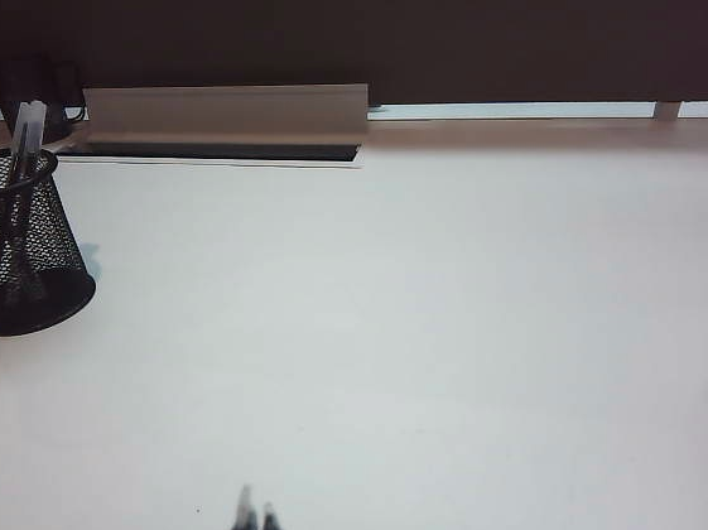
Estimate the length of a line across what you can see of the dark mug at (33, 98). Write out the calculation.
True size ≈ 10.1 cm
Endpoints: (0, 107), (80, 87)
Size in pixels = √((80 - 0)² + (107 - 87)²) = 82 px
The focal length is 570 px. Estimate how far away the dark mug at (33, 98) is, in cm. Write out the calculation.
Depth = focal length · true size / size in pixels = 570 · 10.1 / 82 = 70.2 cm
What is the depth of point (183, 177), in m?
0.601
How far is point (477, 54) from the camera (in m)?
0.626
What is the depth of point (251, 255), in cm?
44.9
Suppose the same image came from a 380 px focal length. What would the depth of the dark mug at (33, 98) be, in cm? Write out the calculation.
Depth = focal length · true size / size in pixels = 380 · 10.1 / 82 = 46.8 cm
